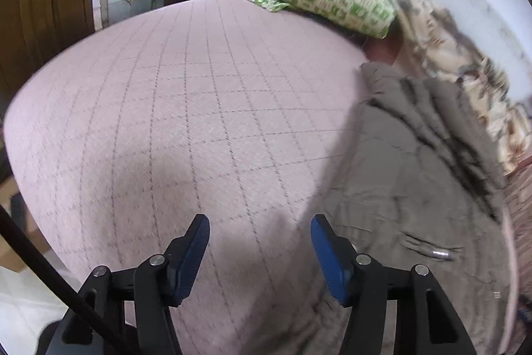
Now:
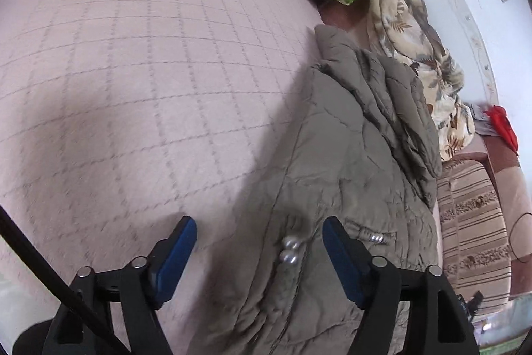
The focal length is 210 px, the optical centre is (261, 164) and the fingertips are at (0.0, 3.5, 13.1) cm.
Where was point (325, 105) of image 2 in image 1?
[375, 133]
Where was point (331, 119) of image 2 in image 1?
[381, 144]
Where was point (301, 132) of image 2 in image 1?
[354, 157]
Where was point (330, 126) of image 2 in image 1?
[382, 150]
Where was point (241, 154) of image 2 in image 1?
[304, 182]
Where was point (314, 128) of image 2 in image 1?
[366, 153]
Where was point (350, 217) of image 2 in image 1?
[409, 231]
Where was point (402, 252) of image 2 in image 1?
[469, 269]
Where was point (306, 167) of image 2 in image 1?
[360, 185]
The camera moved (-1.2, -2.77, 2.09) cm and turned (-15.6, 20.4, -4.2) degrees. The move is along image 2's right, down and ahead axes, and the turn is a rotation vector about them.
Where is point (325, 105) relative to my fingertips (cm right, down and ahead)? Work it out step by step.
Match in image 1: (375, 133)
Lens distortion: too large to triangulate
Depth: about 20.6 cm
Right of the camera: about 6.7 cm
Down from the camera: about -6.1 cm
From the fingertips = (right, down, depth) - fingertips = (6.7, -6.1, 20.6) - (0.0, 3.5, 13.1) = (6.7, -9.6, 7.5) cm
Is that point where the fingertips would close? no
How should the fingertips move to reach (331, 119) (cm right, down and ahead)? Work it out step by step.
Match in image 1: (381, 144)
Lens distortion: too large to triangulate
Depth: about 20.1 cm
Right of the camera: about 7.1 cm
Down from the camera: about -4.5 cm
From the fingertips = (right, down, depth) - fingertips = (7.1, -4.5, 20.1) - (0.0, 3.5, 13.1) = (7.1, -8.0, 7.0) cm
Is that point where the fingertips would close? no
